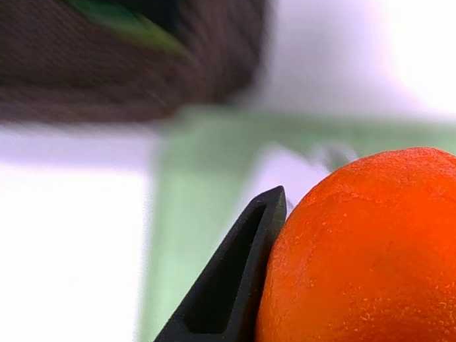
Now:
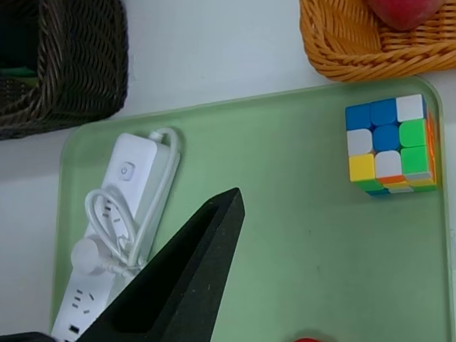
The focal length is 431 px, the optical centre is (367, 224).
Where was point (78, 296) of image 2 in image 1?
out of view
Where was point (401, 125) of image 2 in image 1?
out of view
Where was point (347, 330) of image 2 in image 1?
out of view
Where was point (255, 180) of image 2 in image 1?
out of view
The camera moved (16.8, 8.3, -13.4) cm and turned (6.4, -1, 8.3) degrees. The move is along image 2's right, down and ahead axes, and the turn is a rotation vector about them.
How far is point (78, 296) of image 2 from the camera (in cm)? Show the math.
In image 1: out of view, so can't triangulate
Depth ~ 38.0 cm
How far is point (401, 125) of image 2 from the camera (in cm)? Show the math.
In image 1: out of view, so can't triangulate
Depth ~ 29.4 cm
